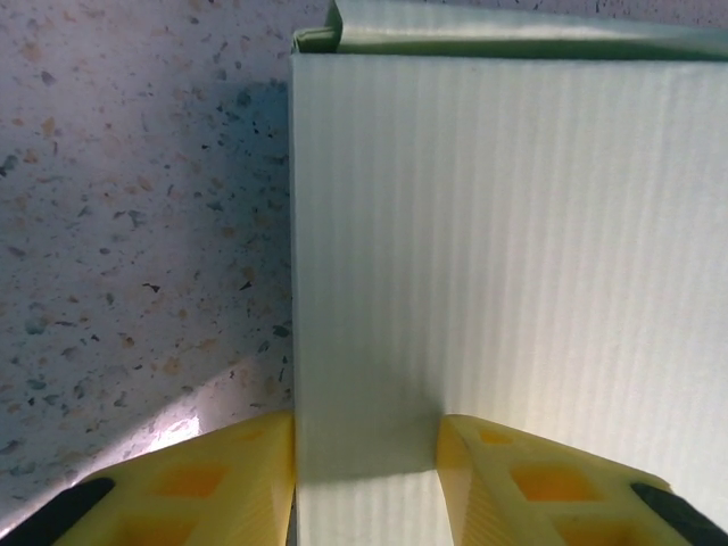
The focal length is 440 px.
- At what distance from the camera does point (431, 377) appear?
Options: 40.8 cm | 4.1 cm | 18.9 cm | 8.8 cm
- 8.8 cm
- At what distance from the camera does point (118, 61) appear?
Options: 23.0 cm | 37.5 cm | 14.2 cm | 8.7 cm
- 8.7 cm
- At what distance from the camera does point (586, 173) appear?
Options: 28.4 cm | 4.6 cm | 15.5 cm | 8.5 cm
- 8.5 cm
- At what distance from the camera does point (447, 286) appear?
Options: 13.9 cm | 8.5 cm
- 8.5 cm
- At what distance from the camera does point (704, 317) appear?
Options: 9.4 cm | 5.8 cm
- 9.4 cm
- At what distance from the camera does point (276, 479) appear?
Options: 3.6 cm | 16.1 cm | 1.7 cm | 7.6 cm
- 7.6 cm
